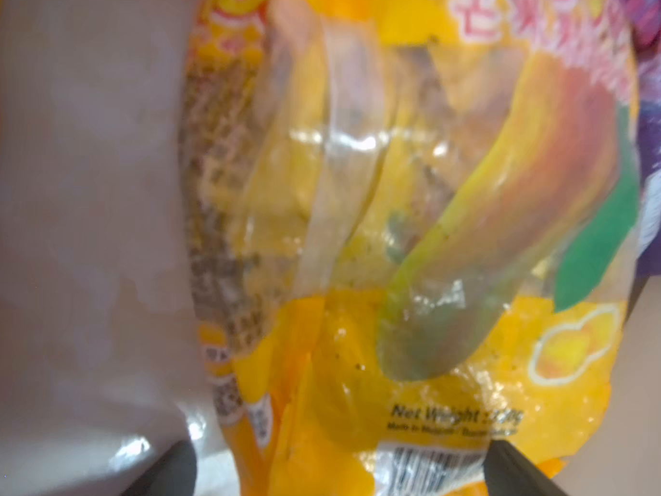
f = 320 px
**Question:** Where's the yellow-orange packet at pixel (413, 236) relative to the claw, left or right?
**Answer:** Right

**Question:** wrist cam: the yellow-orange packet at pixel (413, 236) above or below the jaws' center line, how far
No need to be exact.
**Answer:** Up: 7 centimeters

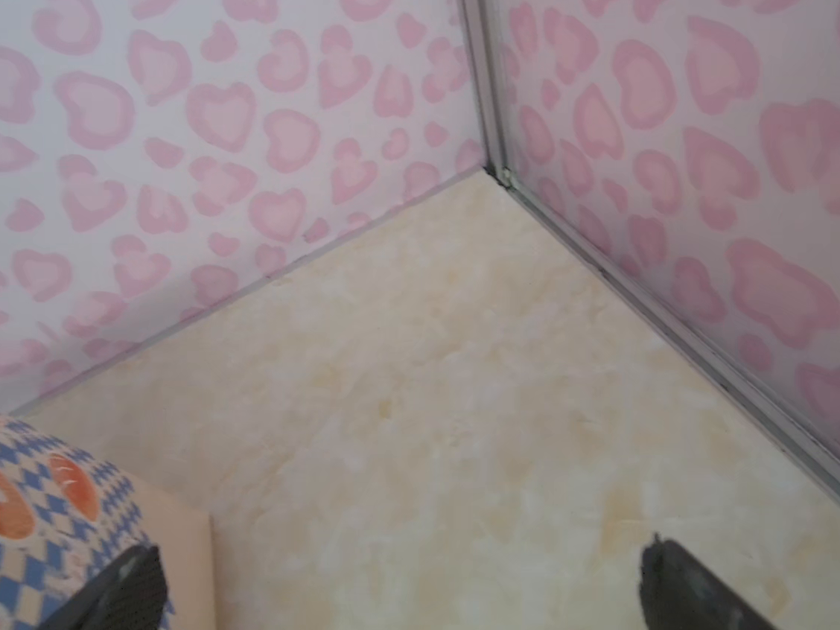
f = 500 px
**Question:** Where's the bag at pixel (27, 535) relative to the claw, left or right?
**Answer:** Left

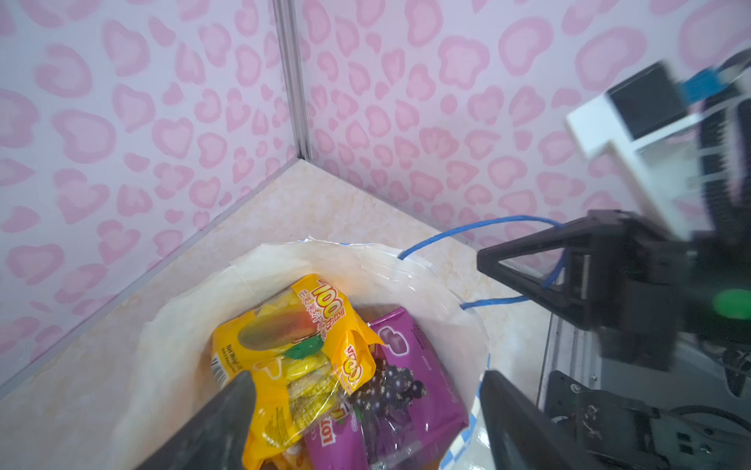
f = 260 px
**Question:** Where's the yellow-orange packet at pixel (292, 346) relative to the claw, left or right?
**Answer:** Left

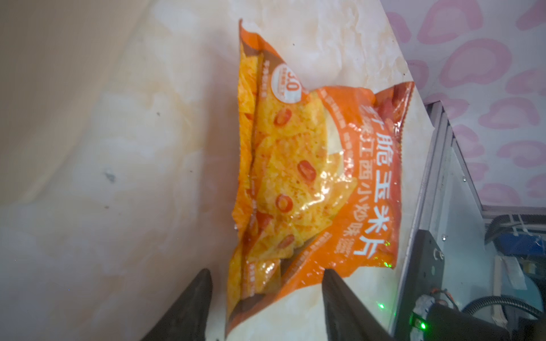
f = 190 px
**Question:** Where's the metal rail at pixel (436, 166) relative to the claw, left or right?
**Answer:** Right

